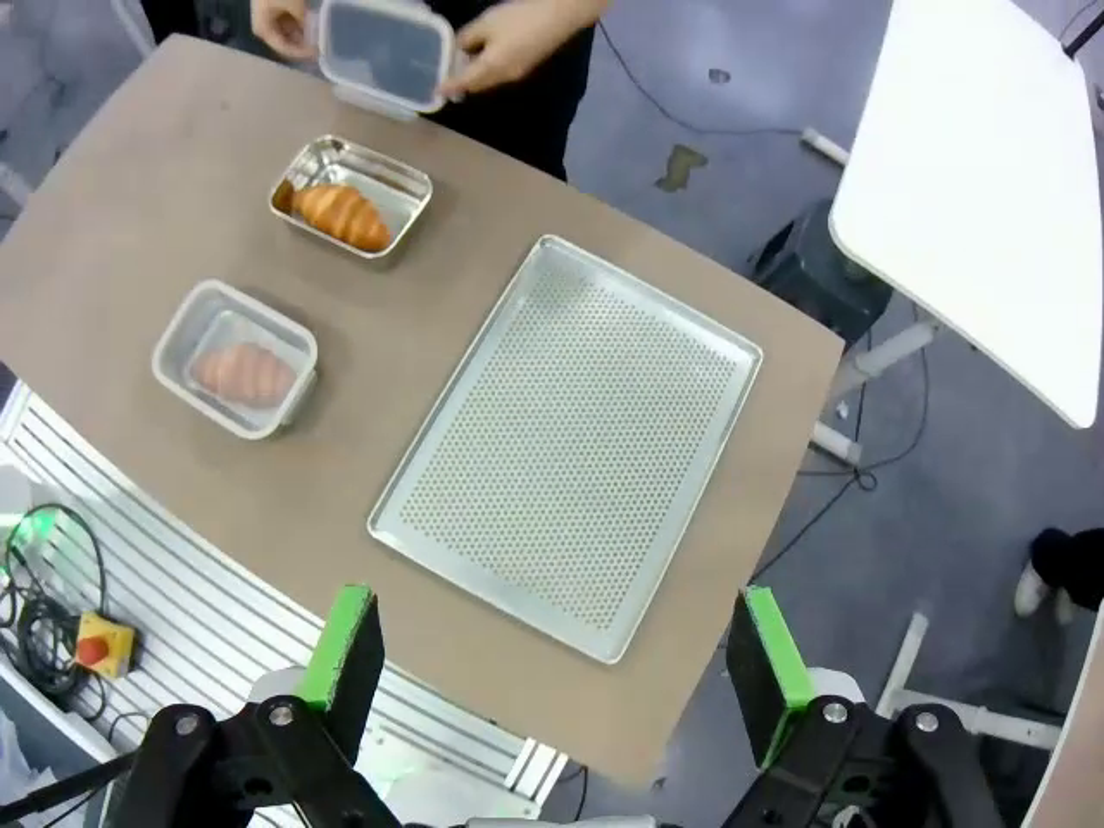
Is the tray near <570, 440> too wide for a 60cm grip?
No.

Imagine sliding the open box near <349, 194> to where the tray near <570, 440> is: how far left/right, up/down and forward/back does it go, by the camera's axes?
Right: 26.3cm / down: 29.5cm / forward: 0.2cm.

